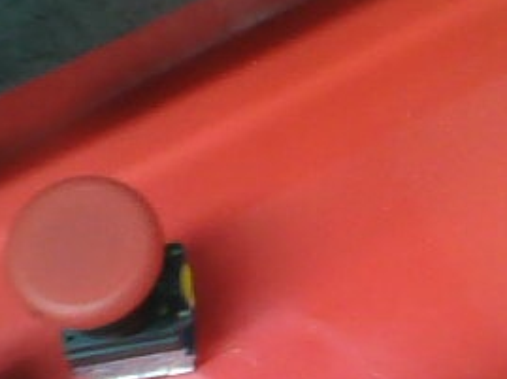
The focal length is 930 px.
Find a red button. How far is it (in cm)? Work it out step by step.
Position in the image: (85, 242)
Endpoints: (8, 253), (163, 253)
Size in the image = 163 - 8 = 155 px
True size: about 3.7 cm
Distance = focal length * true size / size in the image = 930 * 3.7 / 155 = 22.2 cm
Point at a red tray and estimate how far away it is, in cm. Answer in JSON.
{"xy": [496, 200], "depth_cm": 29.3}
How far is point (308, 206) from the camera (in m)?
0.299
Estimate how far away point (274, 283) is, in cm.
29.1
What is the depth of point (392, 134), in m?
0.305
